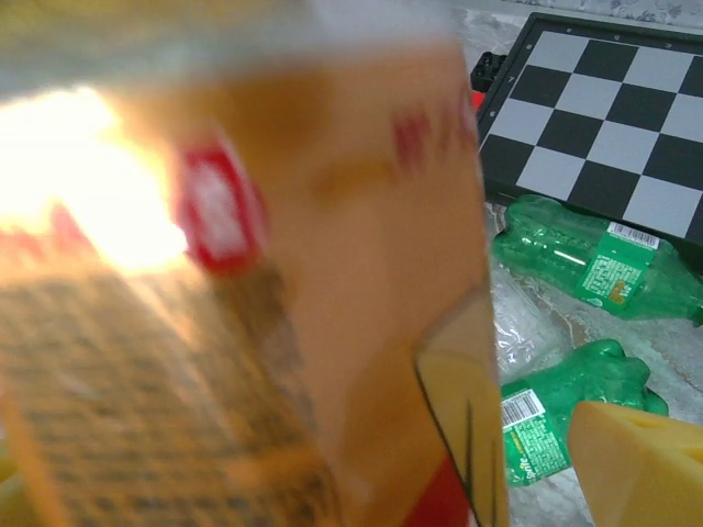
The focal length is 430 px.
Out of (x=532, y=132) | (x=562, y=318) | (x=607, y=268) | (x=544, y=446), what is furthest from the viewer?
(x=532, y=132)

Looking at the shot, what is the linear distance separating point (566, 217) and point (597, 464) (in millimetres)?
258

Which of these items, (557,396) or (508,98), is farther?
(508,98)

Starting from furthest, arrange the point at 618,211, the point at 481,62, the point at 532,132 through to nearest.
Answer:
the point at 481,62
the point at 532,132
the point at 618,211

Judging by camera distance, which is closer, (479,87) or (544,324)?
(544,324)

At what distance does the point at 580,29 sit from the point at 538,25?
0.036 m

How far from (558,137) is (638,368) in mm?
189

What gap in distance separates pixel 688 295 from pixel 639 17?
1.048 feet

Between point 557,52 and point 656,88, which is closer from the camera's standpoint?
point 656,88

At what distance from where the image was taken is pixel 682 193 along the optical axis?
30.4cm

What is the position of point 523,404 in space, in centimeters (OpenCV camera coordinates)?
(10.6, 8.8, 26.6)

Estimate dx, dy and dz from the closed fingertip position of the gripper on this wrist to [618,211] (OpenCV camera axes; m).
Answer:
(0.194, -0.074, 0.218)

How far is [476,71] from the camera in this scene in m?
0.416

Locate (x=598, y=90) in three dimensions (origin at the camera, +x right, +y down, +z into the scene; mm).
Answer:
(203, -144, 352)

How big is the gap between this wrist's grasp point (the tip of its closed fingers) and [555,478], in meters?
0.270

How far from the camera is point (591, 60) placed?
36.5 cm

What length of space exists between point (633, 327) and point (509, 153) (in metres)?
0.165

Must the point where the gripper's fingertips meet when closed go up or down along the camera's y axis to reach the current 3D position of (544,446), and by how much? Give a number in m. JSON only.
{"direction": "down", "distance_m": 0.074}

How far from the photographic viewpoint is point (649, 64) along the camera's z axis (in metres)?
0.349

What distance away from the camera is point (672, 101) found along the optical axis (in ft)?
1.088

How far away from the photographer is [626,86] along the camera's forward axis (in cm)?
34.7

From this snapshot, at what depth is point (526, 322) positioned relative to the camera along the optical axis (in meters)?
0.339

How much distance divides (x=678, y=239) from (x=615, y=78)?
0.149m

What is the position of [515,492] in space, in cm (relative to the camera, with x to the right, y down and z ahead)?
(11.4, 16.0, 29.8)

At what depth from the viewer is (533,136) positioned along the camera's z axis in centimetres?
35.3

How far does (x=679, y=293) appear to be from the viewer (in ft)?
0.900
